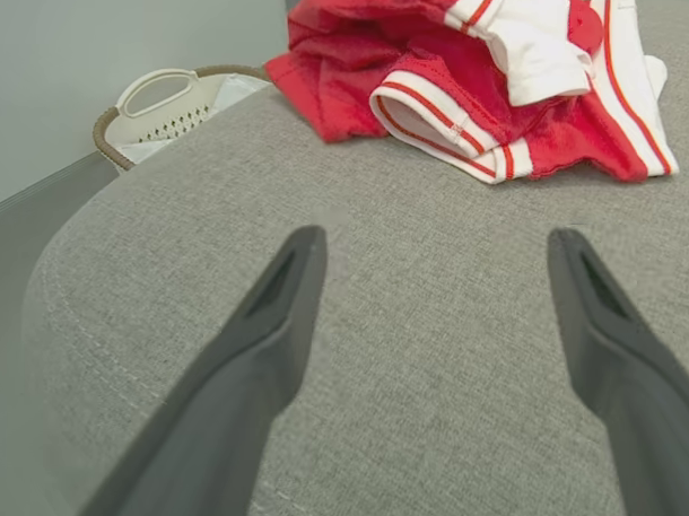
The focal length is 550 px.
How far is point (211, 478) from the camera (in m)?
0.063
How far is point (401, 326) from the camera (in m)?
0.203
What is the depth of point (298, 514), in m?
0.162
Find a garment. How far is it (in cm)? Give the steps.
Position in the image: (458, 57)
Opposite edges: (289, 17), (657, 112)
Span in the image = sqrt((657 - 289)^2 + (112 - 17)^2) = 380 px
True span ≈ 19.2 cm
Distance from the camera = focal length * true span / span in the image = 550 * 19.2 / 380 = 27.8 cm
